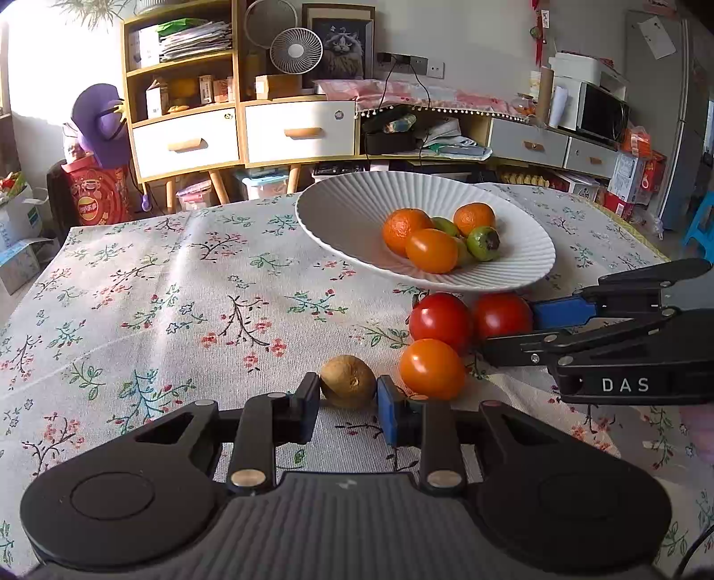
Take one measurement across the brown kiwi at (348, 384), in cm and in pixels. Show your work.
Physical size: about 2.6 cm
Edges: (344, 355), (353, 410)
Apparent size = sqrt((353 - 344)^2 + (410 - 355)^2) = 56 px
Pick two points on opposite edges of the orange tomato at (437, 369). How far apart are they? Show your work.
Physical size: about 3.4 cm
Edges: (399, 363), (466, 374)
Apparent size = sqrt((466 - 399)^2 + (374 - 363)^2) = 68 px
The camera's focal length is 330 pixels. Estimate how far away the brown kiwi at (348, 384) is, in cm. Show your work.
Depth = focal length * physical size / apparent size = 330 * 2.6 / 56 = 15.3 cm
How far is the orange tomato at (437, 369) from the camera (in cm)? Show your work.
Depth = focal length * physical size / apparent size = 330 * 3.4 / 68 = 16.5 cm
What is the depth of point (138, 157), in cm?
85.3
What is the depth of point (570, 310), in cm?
16.3
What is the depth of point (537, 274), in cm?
19.1
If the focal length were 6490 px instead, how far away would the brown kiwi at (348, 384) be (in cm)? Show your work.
Depth = focal length * physical size / apparent size = 6490 * 2.6 / 56 = 301.3 cm
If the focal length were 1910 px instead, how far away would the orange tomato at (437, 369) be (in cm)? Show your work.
Depth = focal length * physical size / apparent size = 1910 * 3.4 / 68 = 95.5 cm
